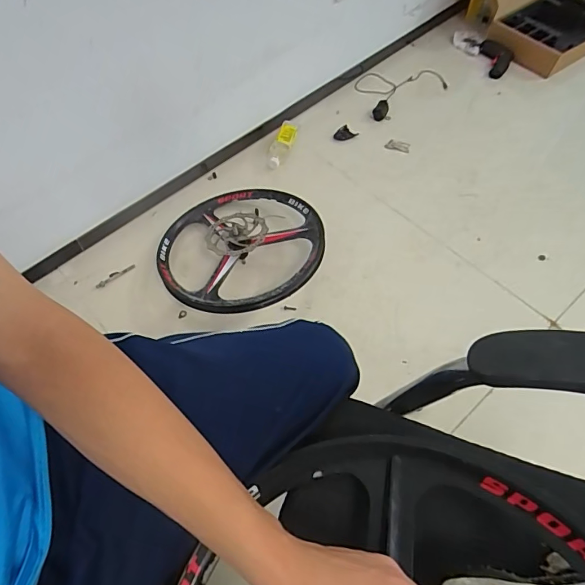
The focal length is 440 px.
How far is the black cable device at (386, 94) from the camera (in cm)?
147.6
